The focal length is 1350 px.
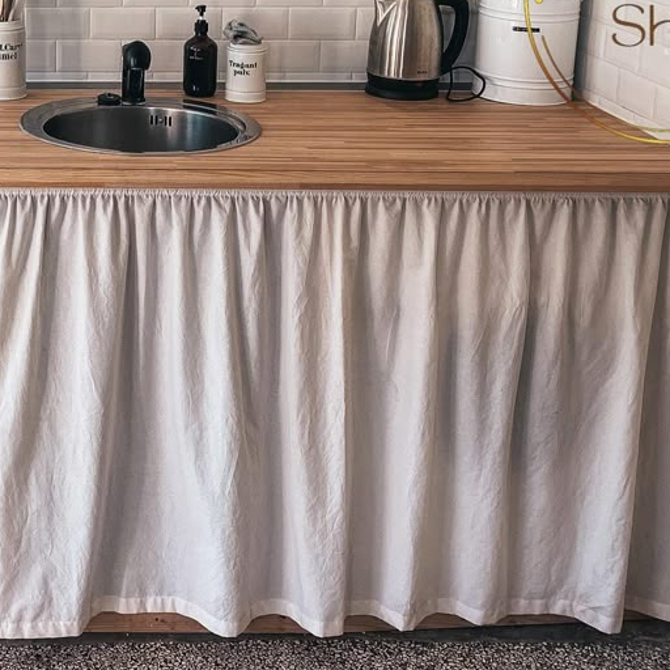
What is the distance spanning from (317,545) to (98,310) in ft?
1.99

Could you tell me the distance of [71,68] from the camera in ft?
10.1

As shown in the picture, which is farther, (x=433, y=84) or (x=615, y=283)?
(x=433, y=84)

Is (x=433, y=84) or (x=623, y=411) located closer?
(x=623, y=411)

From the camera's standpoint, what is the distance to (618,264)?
8.17 feet

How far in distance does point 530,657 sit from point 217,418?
2.60ft

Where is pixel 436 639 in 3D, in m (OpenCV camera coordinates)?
(0.20, 0.61, 2.70)

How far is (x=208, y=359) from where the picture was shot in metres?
2.46

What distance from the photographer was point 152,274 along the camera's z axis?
7.97ft

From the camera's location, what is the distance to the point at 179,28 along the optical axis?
10.0ft

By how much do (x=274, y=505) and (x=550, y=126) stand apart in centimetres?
97

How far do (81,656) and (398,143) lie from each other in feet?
3.79

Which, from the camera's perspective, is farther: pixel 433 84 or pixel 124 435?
pixel 433 84

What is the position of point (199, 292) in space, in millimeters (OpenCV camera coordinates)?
(-244, -77, 2441)

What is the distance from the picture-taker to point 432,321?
2450mm

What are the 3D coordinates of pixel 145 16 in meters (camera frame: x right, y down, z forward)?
(-0.43, -0.72, 3.04)

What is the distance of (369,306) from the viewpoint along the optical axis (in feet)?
8.15

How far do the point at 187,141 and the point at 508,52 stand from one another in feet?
2.40

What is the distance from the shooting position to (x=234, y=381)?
2.46 m

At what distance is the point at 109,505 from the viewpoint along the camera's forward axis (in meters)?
2.56

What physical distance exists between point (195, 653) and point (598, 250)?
1.09m
